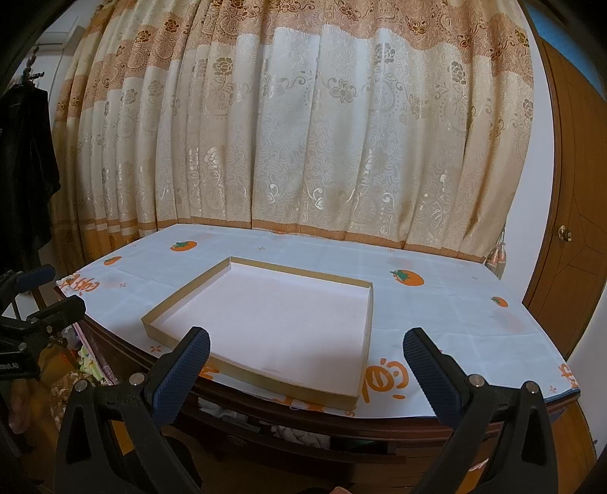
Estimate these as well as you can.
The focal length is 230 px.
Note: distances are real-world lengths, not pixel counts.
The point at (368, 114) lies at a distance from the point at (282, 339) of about 0.615 meters.
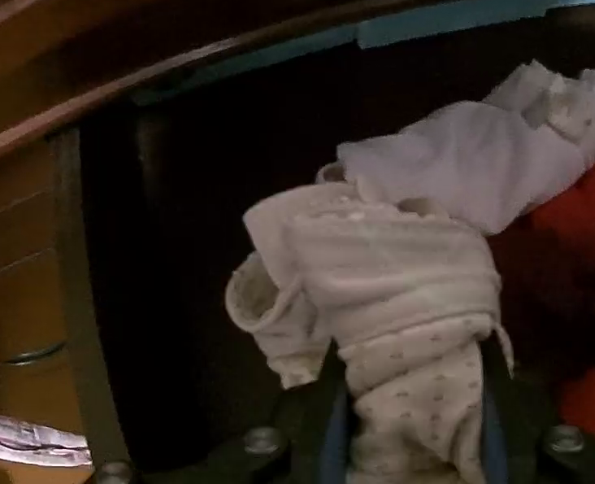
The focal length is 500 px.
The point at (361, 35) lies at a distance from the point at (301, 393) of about 0.218 meters.
